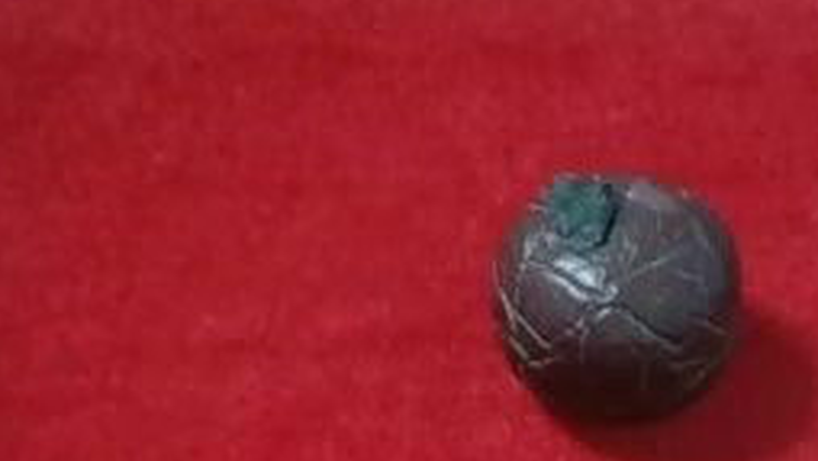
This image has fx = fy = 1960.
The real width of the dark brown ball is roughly 2 in.
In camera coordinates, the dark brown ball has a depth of 17 in.
